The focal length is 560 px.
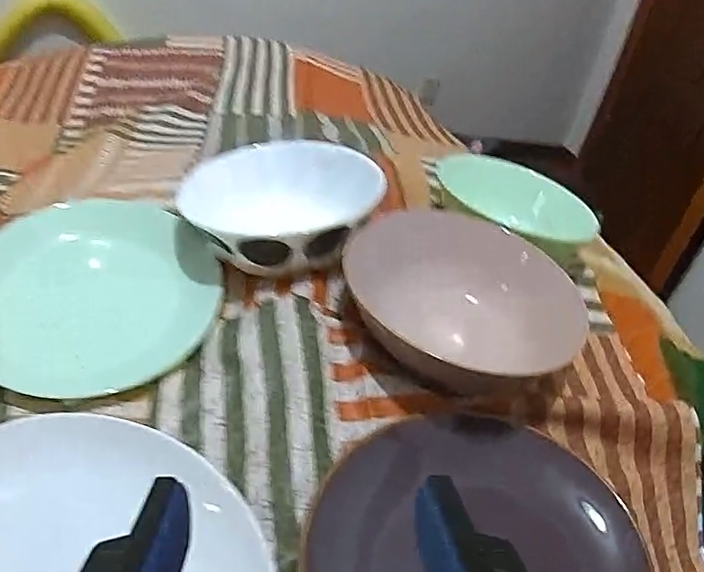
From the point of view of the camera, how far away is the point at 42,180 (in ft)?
1.459

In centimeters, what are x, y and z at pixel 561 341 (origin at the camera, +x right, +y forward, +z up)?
(12.9, 32.6, -3.2)

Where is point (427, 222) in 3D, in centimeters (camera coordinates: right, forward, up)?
(5.3, 39.0, 4.5)

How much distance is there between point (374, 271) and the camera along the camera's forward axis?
350 mm

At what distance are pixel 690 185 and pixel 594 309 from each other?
6.039 ft

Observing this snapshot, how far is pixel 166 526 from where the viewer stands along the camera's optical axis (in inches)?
3.53

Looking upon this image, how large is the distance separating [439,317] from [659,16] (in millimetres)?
2198

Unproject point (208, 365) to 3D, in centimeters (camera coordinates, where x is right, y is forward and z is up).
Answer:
(-8.3, 31.4, -4.5)

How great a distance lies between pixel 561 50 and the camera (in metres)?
2.062

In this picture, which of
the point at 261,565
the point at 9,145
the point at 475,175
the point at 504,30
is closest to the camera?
the point at 261,565

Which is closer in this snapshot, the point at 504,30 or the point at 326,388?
the point at 326,388

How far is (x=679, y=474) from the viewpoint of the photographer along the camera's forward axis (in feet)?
1.034

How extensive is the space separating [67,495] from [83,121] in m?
0.558

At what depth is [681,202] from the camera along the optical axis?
1884mm

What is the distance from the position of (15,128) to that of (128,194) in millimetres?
316

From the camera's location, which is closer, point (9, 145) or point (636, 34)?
point (9, 145)

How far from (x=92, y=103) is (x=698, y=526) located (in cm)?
79.7

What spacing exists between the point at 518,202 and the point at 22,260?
16.42 inches

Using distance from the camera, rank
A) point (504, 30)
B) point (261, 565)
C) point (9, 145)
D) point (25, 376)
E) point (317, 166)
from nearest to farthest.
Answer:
1. point (261, 565)
2. point (25, 376)
3. point (317, 166)
4. point (9, 145)
5. point (504, 30)

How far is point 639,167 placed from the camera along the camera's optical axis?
2.060m

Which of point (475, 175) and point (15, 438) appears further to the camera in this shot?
point (475, 175)

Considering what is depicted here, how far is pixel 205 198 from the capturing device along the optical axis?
0.397m

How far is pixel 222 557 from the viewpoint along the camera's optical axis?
0.742ft
